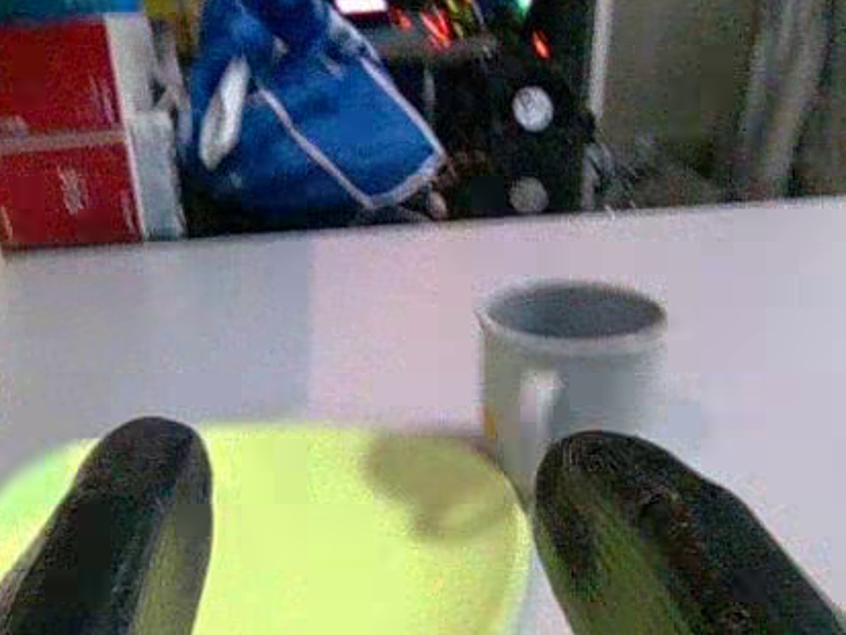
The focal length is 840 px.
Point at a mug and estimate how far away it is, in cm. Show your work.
Pixel: (574, 349)
Endpoints: (484, 391), (654, 382)
Size in pixels = √((654 - 484)² + (391 - 382)²) = 170 px
True size ≈ 6.7 cm
Distance = focal length · true size / size in pixels = 840 · 6.7 / 170 = 33.1 cm
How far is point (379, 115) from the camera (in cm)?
88.6
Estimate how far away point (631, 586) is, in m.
0.078
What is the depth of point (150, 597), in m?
0.070
